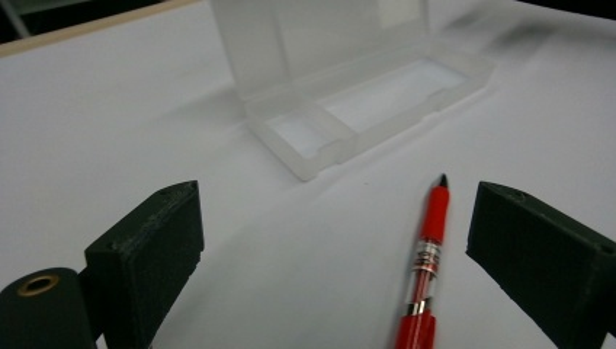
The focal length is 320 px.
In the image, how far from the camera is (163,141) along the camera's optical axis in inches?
8.74

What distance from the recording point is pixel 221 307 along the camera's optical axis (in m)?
0.141

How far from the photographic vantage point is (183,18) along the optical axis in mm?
393

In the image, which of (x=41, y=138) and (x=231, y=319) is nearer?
(x=231, y=319)

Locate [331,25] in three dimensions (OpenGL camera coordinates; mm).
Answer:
(20, 118, -249)

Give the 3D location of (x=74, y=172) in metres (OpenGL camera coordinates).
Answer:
(-0.148, 0.001, -0.200)

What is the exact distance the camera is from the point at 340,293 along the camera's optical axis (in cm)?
14.6

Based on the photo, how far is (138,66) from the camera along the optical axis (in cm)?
30.0

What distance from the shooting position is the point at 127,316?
0.061 metres

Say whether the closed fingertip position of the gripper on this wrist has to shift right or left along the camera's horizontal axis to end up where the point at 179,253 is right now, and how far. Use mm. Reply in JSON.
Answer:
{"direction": "left", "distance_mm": 42}

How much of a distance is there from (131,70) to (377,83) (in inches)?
9.03

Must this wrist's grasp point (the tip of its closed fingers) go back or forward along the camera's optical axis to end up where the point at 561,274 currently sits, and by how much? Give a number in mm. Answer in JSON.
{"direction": "back", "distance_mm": 44}

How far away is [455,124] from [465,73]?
0.089 meters

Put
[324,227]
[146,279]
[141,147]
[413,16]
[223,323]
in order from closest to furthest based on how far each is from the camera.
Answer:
[146,279] < [223,323] < [324,227] < [141,147] < [413,16]

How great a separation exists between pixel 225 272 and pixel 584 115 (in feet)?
0.981

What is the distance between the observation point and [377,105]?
0.848 feet

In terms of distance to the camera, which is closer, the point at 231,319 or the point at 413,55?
the point at 231,319

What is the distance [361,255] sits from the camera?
16.0 centimetres

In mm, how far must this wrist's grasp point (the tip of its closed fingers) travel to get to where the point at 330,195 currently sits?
76

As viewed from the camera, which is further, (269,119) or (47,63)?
(47,63)

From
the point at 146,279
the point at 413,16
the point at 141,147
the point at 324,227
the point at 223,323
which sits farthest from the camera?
the point at 413,16

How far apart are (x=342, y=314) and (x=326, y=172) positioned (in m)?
0.090

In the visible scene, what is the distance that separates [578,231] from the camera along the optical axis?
0.219ft

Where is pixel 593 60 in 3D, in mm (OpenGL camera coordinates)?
(299, 118, -325)

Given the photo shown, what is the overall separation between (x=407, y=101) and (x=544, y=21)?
30.1 cm

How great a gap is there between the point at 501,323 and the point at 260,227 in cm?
12.2

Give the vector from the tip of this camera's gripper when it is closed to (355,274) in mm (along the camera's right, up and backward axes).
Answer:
(13, -42, -41)
